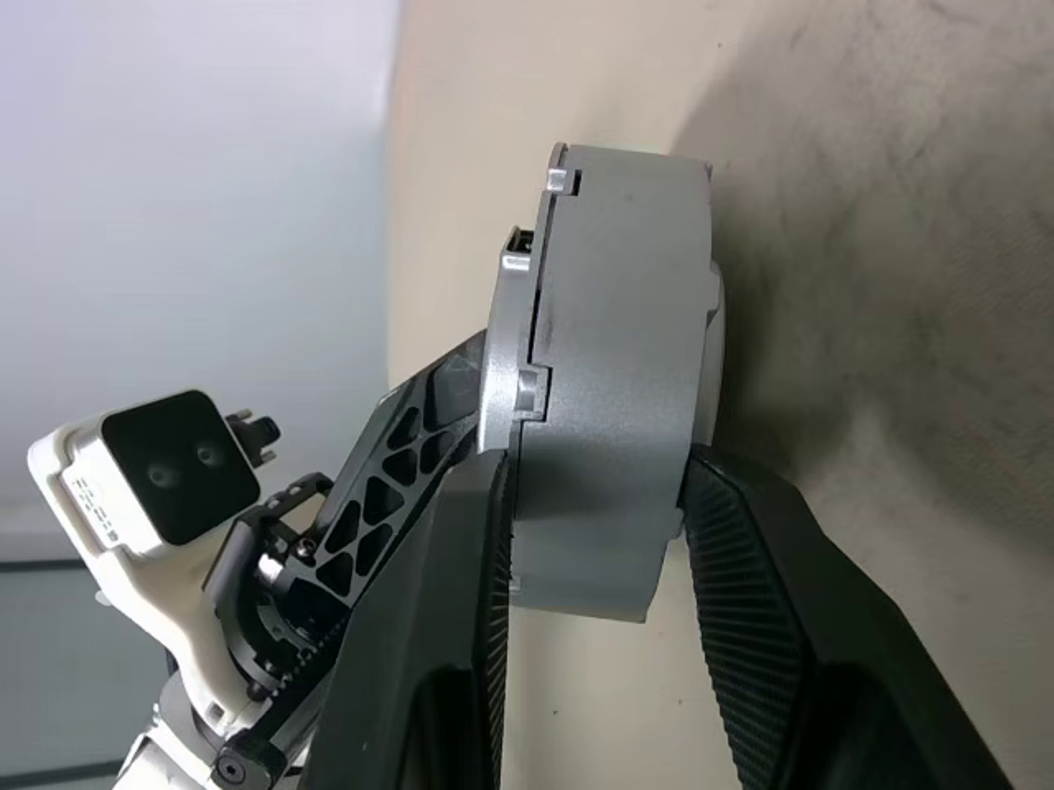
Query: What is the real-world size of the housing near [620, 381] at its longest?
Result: 77 mm
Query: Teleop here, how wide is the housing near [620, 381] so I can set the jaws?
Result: 34 mm
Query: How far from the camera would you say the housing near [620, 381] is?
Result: 91 mm
